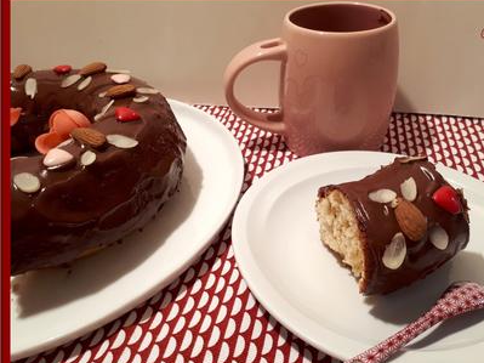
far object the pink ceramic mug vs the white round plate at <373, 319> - the pink ceramic mug
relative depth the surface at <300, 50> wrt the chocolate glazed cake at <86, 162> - 8.4 cm
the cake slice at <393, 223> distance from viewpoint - 37.3 cm
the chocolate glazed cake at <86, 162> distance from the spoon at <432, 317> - 22.7 cm
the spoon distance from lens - 36.5 cm
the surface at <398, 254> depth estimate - 37.0 cm
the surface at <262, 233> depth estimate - 43.1 cm
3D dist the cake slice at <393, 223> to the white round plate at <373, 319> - 5.9 cm
